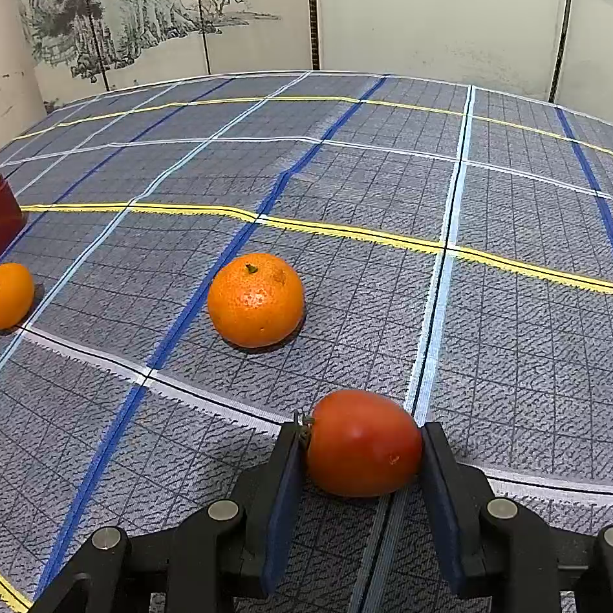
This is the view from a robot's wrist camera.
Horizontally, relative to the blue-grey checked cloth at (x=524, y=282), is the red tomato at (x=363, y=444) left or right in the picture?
left
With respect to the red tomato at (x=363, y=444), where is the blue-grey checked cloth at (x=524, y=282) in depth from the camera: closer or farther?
farther
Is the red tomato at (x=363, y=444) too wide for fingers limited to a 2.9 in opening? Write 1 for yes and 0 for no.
0
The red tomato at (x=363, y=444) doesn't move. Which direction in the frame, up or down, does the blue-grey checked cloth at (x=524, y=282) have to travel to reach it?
down
